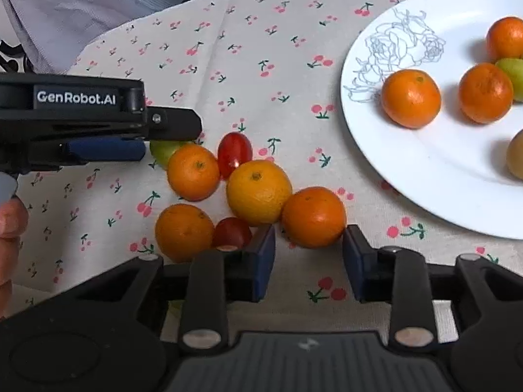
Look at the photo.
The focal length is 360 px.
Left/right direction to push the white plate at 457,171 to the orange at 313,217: left.
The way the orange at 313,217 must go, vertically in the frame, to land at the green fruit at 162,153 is up.
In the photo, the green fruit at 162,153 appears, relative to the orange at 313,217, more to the left.
